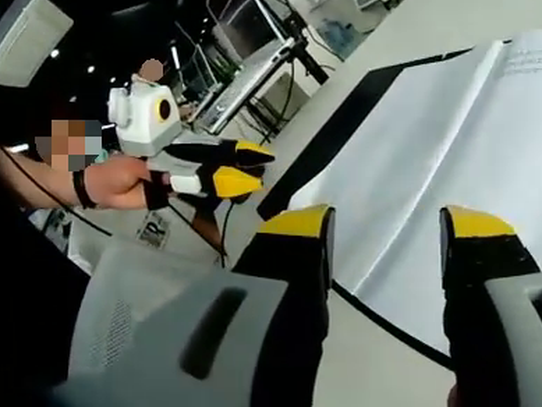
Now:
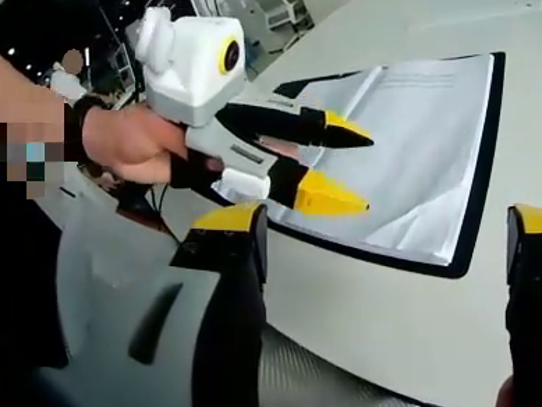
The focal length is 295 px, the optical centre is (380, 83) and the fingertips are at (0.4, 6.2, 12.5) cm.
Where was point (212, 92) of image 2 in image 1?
[156, 134]
